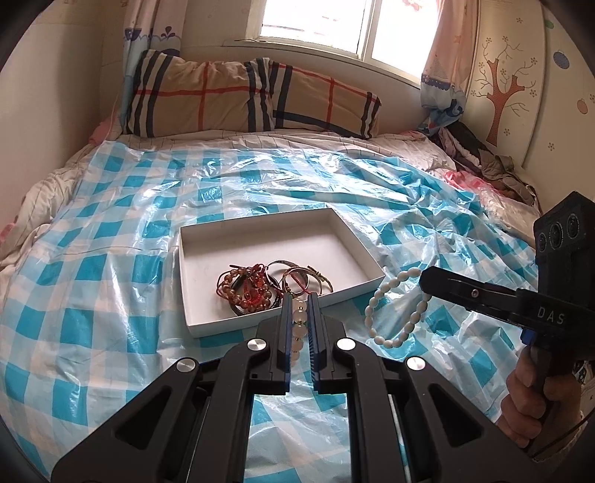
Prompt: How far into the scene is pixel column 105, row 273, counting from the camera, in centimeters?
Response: 26.4 centimeters.

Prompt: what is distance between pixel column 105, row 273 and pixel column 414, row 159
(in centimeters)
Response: Somewhere around 114.8 centimeters.

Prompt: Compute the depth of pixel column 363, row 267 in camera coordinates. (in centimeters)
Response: Maybe 38.6 centimeters.

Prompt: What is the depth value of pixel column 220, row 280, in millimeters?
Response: About 324 millimeters.

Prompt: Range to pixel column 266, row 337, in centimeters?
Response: Close to 8.7 centimeters.

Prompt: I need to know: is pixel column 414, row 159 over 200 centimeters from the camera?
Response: No

